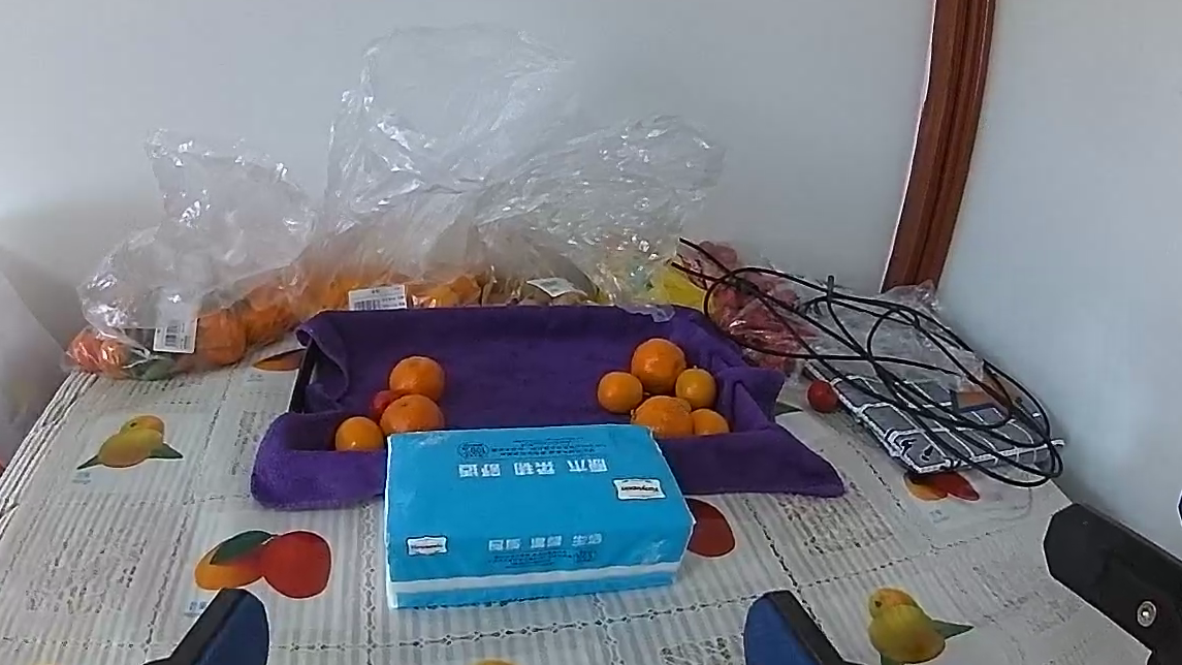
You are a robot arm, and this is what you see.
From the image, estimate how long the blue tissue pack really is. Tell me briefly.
Around 6.0 inches long.

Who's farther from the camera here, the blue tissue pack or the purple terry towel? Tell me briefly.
The purple terry towel lies farther out.

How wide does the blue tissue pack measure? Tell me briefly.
Close to 3.6 inches.

